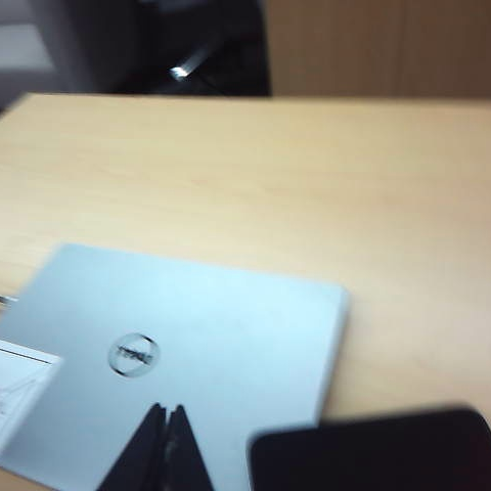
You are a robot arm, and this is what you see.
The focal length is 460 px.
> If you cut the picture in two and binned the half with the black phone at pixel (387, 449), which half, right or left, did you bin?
Right
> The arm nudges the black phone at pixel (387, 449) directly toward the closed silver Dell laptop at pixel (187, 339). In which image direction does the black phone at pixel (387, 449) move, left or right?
Left
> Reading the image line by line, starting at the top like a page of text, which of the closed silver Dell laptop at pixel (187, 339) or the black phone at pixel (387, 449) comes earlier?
The closed silver Dell laptop
